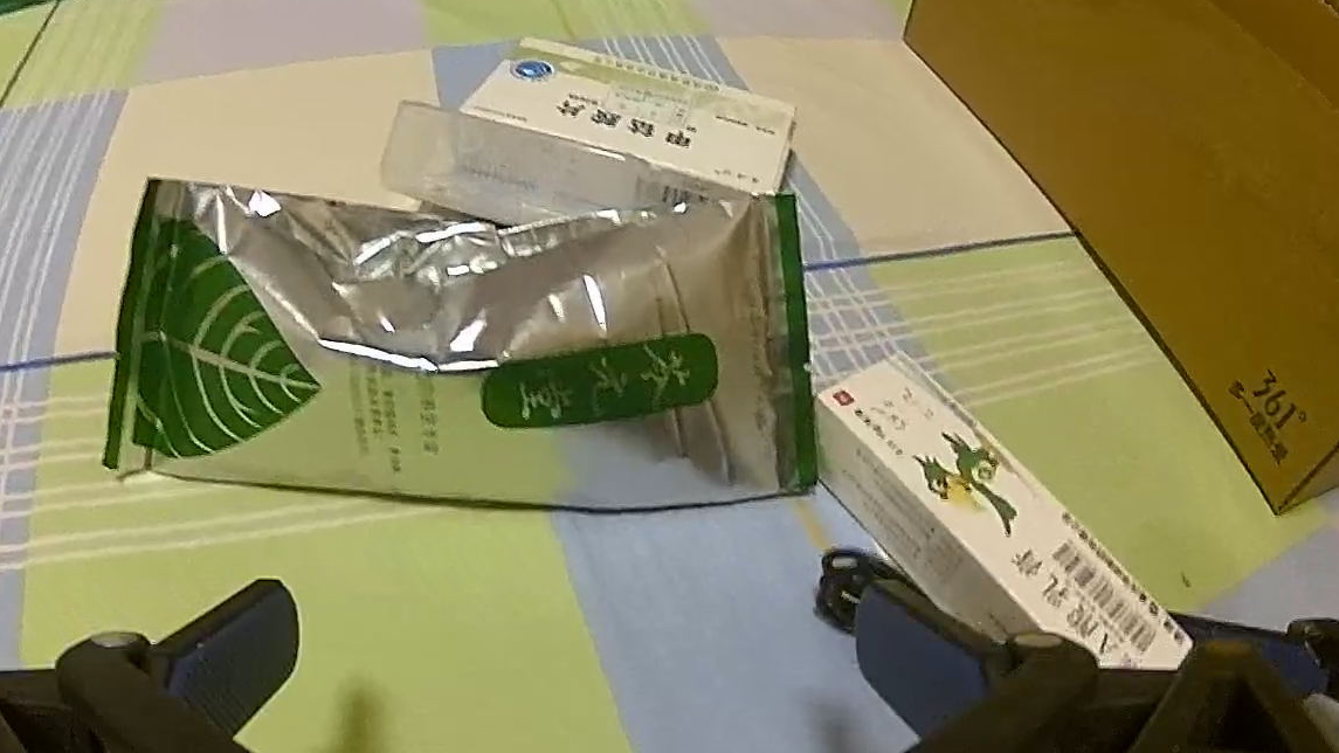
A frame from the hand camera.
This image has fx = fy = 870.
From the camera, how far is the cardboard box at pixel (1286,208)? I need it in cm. 23.1
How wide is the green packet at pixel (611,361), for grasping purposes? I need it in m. 0.072
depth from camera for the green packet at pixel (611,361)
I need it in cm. 21.1
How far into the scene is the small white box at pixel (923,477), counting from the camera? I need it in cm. 21.8
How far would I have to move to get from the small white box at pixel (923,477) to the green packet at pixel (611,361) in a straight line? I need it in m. 0.089
